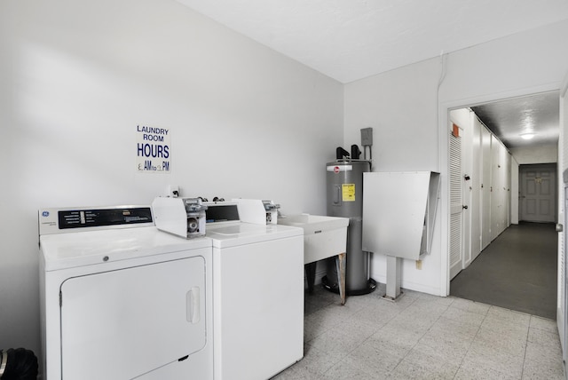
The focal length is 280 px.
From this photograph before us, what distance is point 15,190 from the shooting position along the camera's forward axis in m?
1.64

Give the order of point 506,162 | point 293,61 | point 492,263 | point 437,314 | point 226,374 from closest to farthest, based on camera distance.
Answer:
point 226,374 < point 437,314 < point 293,61 < point 492,263 < point 506,162

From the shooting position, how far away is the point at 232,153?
8.90ft

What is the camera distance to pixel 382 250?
10.7ft

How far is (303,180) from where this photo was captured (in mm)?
3463

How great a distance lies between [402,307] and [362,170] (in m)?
1.58

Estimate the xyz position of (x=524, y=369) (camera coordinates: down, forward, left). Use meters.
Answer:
(1.23, 1.93, -1.64)

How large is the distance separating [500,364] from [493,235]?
598cm

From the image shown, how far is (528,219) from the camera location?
10641 mm

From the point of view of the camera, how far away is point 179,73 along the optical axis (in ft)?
7.63

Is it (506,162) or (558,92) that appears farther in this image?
(506,162)

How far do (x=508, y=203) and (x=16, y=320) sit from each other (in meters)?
12.1

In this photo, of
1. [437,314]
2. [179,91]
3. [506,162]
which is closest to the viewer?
[179,91]

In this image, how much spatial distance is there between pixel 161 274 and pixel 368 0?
8.11ft

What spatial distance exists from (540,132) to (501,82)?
18.0ft

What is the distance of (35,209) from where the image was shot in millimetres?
1699

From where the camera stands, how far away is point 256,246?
1.71m

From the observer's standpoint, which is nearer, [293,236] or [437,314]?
[293,236]

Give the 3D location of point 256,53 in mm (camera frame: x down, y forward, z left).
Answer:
(-1408, 2928, 280)

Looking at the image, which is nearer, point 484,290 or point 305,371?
point 305,371

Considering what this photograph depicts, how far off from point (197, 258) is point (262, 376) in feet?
2.93

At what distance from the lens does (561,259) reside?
230 cm

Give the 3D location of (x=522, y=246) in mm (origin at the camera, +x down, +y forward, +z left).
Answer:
(1203, 6043, -5085)
